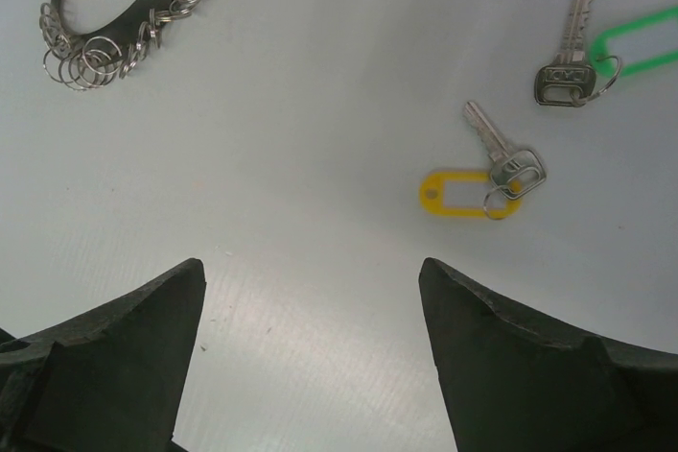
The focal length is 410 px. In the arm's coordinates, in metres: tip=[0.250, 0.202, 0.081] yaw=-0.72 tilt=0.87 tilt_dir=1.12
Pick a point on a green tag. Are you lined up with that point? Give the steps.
Green tag: pixel (666, 36)
Spot straight below the gripper: (355, 244)
Gap right in the image ≈ 0.138 m
Gap up in the image ≈ 0.096 m
Image right, in the arm's axes = (cos(yaw), sin(yaw)) = (cos(-0.72), sin(-0.72)) = (0.752, -0.659)
Image up, in the arm's axes = (-sin(yaw), cos(yaw)) = (0.659, 0.752)
Move = gap right · image right + gap up · image up = 0.138 · (0.752, -0.659) + 0.096 · (0.659, 0.752) = (0.167, -0.019) m
Target = tip + move = (0.250, 0.202) + (0.167, -0.019) = (0.417, 0.183) m
Distance to move = √(0.167² + (-0.019)²) = 0.168 m
Lined up (within 0.02 m)? 0.168 ≥ 0.02, so no
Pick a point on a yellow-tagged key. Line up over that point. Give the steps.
Yellow-tagged key: pixel (455, 190)
Spot straight below the gripper: (355, 244)
Gap right in the image ≈ 0.051 m
Gap up in the image ≈ 0.029 m
Image right, in the arm's axes = (cos(yaw), sin(yaw)) = (cos(-0.72), sin(-0.72)) = (0.752, -0.659)
Image up, in the arm's axes = (-sin(yaw), cos(yaw)) = (0.659, 0.752)
Move = gap right · image right + gap up · image up = 0.051 · (0.752, -0.659) + 0.029 · (0.659, 0.752) = (0.057, -0.012) m
Target = tip + move = (0.250, 0.202) + (0.057, -0.012) = (0.307, 0.190) m
Distance to move = √(0.057² + (-0.012)²) = 0.058 m
Lined up already (within 0.02 m)? 0.058 ≥ 0.02, so no
